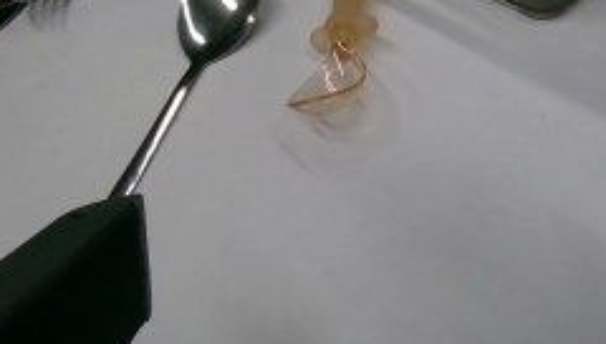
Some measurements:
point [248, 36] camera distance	236 millimetres.
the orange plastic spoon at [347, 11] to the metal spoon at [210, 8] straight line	57 millimetres.
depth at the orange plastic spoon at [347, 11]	221 millimetres.
